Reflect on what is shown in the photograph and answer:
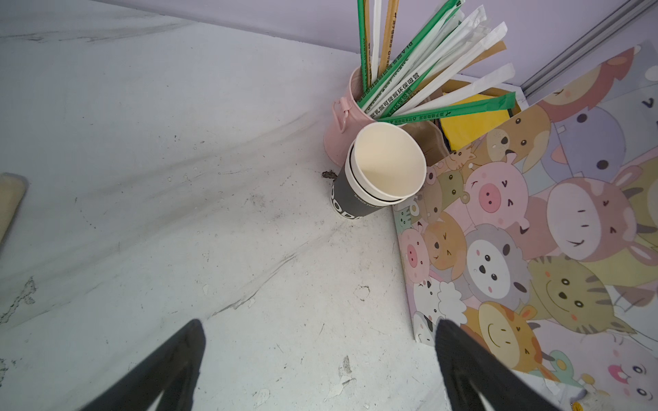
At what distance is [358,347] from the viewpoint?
0.989ft

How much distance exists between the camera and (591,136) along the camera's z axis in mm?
151

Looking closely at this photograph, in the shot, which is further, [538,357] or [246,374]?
[246,374]

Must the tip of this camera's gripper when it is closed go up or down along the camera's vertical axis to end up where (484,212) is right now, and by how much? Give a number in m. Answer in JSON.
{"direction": "up", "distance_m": 0.042}

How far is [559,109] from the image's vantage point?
167mm

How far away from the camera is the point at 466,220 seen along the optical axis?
0.235 m

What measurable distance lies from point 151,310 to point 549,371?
1.181 ft

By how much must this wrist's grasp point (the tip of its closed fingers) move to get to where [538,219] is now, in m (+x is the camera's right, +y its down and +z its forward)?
(0.162, -0.039, 0.078)

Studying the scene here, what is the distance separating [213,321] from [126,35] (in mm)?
418

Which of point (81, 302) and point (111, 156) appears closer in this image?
point (81, 302)

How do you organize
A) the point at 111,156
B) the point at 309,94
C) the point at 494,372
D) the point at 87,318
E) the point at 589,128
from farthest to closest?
the point at 309,94 → the point at 111,156 → the point at 87,318 → the point at 589,128 → the point at 494,372

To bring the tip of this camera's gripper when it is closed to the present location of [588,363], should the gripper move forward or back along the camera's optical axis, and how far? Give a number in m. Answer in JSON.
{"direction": "forward", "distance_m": 0.051}

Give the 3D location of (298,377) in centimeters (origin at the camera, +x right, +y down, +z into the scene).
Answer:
(-2.8, 19.3, 27.3)

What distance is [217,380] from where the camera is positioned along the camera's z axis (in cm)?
25.1

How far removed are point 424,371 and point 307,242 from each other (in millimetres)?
229

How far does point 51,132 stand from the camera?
28.5 cm

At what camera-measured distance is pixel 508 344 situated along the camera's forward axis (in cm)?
18.8

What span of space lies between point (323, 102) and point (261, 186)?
191mm

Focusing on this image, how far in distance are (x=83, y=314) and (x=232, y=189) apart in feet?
0.639

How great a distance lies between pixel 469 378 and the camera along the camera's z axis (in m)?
0.076

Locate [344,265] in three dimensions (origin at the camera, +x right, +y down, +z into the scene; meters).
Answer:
(0.032, 0.085, 0.333)

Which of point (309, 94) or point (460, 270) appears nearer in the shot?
point (460, 270)

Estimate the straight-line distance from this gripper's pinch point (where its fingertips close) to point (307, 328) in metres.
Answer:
0.222

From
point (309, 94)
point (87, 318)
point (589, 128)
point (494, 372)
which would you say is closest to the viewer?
point (494, 372)

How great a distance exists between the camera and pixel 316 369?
0.280 meters

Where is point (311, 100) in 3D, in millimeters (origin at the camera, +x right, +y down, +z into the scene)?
(-20, -170, 413)

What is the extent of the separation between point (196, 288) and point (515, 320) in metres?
0.316
